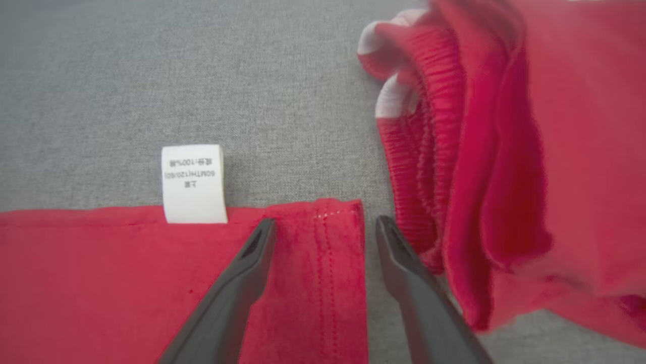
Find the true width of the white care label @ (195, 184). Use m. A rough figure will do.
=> 0.03 m
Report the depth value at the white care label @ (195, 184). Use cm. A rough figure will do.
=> 11 cm
